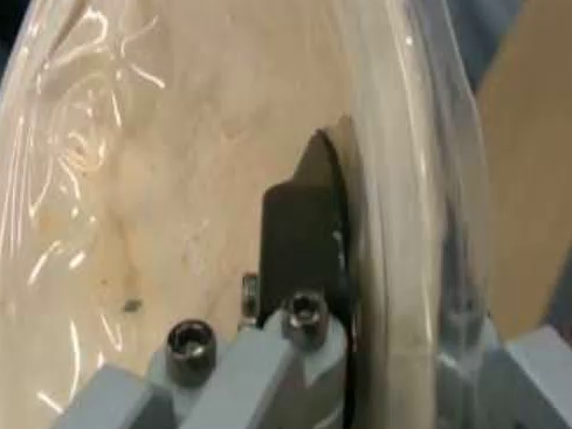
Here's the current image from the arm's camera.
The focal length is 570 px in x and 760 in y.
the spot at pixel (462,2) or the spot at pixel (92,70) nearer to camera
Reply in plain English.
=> The spot at pixel (92,70) is the nearer one.
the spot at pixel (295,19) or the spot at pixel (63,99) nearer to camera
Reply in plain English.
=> The spot at pixel (295,19) is the nearer one.
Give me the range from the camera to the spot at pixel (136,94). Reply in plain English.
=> Close to 21.0 cm.
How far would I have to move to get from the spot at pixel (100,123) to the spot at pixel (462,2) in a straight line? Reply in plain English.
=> Around 105.5 cm, point to point.
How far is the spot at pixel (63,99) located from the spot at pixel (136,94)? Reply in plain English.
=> About 3.1 cm apart.
